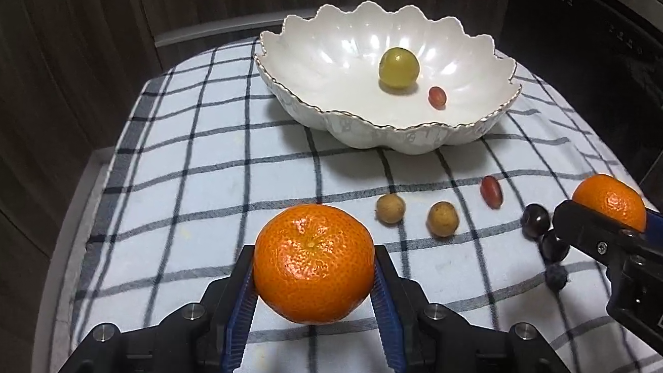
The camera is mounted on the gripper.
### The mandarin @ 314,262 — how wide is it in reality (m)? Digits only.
0.04

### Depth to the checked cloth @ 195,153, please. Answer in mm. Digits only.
292

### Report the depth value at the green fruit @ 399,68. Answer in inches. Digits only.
12

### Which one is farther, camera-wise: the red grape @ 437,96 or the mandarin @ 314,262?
red grape

